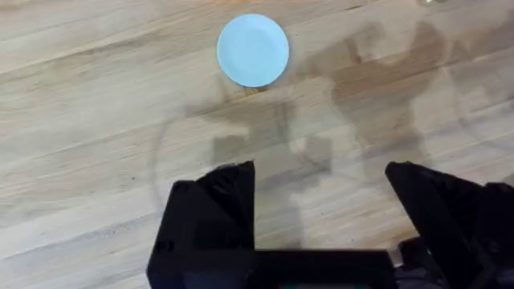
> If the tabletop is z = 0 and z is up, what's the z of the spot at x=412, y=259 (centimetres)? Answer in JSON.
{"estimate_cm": 1.7}
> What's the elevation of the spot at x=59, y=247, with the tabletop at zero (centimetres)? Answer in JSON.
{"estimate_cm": 0.0}
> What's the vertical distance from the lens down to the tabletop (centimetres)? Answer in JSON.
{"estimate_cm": 48.1}
